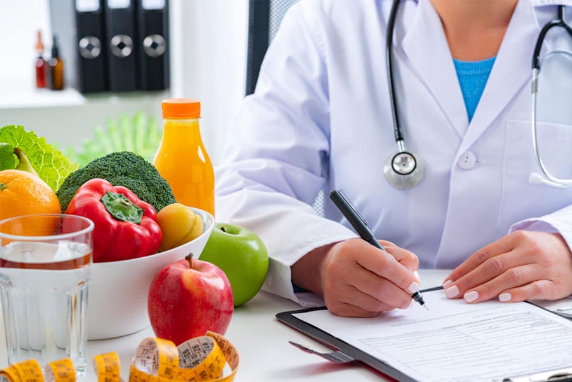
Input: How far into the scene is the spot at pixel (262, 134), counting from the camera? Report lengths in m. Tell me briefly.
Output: The distance between the lens and the spot at pixel (262, 134) is 1.397m.
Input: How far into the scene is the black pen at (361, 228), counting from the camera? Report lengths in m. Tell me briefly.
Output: The distance between the lens and the black pen at (361, 228) is 1.114m.
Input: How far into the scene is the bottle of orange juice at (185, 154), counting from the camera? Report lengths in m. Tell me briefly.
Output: The distance between the lens and the bottle of orange juice at (185, 154) is 1.170m.
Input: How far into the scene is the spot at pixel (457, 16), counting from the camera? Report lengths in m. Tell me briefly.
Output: The distance between the lens and the spot at pixel (457, 16) is 1.380m.
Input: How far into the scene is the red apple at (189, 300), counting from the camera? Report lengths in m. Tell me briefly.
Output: The distance between the lens and the red apple at (189, 300) is 0.967m.
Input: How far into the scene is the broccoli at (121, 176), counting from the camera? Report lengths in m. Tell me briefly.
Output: The distance between the lens and the broccoli at (121, 176) is 1.046m.
